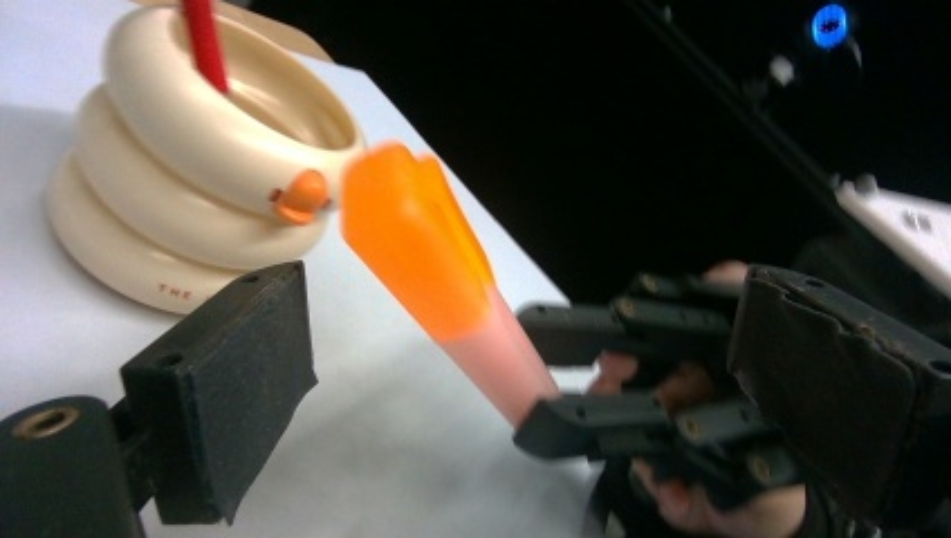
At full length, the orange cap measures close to 4.3 cm.
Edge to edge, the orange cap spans 2.1 cm.
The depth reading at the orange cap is 8.9 cm.
